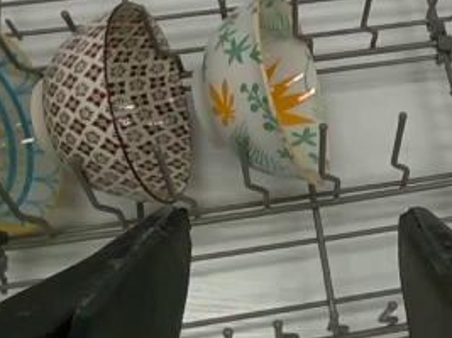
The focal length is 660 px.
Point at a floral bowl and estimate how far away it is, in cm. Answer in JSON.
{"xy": [258, 95], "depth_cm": 33.4}
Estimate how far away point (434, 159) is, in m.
0.449
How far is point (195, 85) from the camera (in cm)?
36.9
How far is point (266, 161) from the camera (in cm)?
35.7
